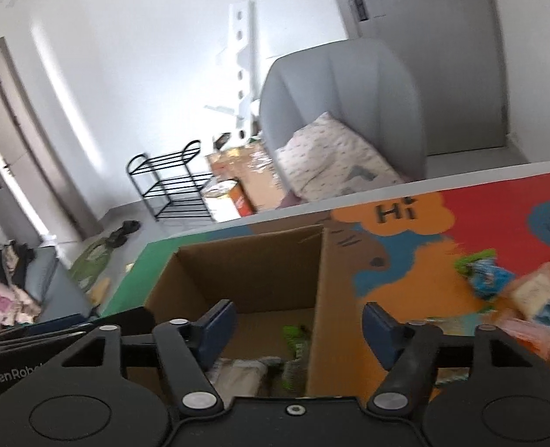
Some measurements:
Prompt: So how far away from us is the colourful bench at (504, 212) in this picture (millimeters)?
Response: approximately 335 millimeters

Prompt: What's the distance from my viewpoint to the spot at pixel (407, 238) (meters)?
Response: approximately 0.37 meters

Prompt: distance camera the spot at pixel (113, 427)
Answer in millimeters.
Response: approximately 45 millimeters

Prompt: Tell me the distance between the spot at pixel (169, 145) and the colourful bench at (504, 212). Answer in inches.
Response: approximately 87 inches

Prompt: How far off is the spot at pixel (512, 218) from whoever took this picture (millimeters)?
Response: approximately 322 millimeters

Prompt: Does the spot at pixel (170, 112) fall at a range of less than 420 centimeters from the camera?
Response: yes

